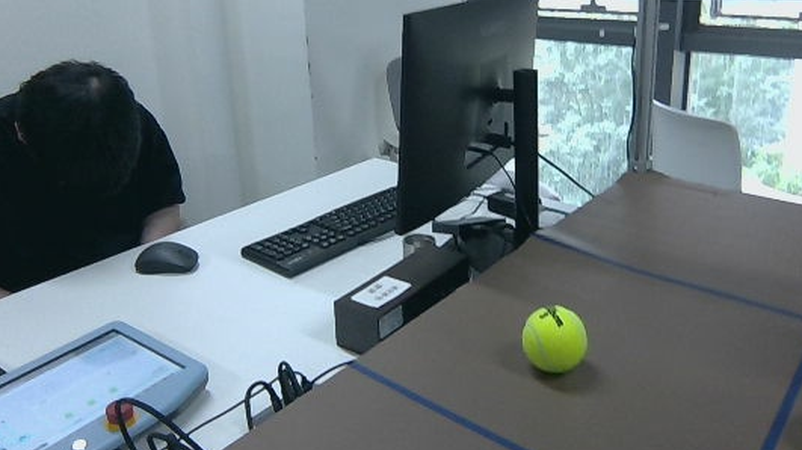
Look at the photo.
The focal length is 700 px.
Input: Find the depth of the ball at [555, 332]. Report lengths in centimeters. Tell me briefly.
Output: Approximately 72.8 centimetres.
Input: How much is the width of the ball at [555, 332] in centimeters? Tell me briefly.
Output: About 6.6 centimetres across.
